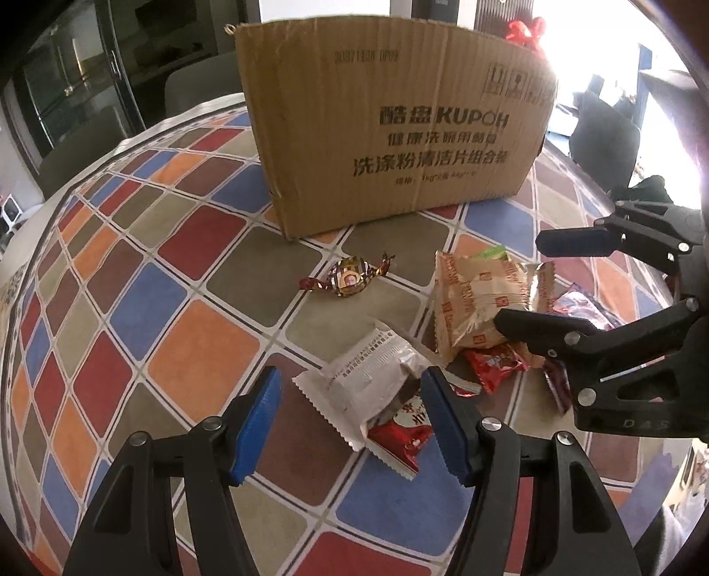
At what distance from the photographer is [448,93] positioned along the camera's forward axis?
118mm

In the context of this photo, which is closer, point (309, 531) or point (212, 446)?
point (212, 446)

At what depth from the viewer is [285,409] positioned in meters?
0.140

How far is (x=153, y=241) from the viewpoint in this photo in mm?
207

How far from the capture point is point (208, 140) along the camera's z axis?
12.17 inches

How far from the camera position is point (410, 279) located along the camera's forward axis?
0.593ft

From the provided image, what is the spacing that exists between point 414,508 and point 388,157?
0.204 meters

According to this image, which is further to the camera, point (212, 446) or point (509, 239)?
point (509, 239)

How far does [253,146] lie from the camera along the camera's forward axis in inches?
11.07

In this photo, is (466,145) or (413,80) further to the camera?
(466,145)

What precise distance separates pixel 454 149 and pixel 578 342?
0.146 metres

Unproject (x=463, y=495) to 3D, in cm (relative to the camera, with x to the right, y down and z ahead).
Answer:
(6.2, 10.7, 11.3)

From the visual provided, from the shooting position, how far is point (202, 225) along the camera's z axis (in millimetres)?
213

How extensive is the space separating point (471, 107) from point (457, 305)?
0.419ft

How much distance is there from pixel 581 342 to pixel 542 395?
0.083 m

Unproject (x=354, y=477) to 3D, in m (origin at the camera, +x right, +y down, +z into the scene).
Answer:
(0.002, 0.093, 0.121)

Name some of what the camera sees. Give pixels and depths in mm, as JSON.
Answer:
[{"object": "tablecloth", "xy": [132, 310], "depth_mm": 170}, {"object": "red packet", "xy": [399, 436], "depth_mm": 116}, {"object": "brown cardboard box", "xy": [399, 124], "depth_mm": 132}, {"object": "white packet", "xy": [372, 377], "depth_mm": 123}]

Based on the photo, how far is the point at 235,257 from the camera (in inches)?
7.58
